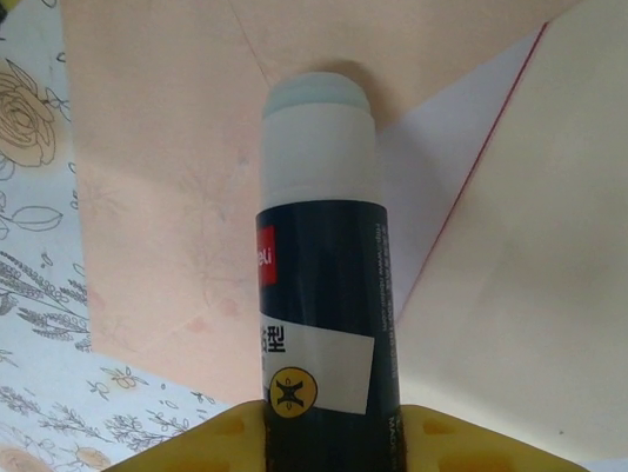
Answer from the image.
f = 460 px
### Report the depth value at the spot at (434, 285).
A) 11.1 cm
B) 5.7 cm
A

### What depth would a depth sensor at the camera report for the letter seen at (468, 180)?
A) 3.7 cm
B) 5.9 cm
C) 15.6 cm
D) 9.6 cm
D

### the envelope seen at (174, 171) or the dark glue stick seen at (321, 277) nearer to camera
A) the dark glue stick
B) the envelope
A

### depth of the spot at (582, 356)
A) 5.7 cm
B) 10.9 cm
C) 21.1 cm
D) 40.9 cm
B

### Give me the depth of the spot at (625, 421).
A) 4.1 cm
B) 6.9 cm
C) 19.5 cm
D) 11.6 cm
D

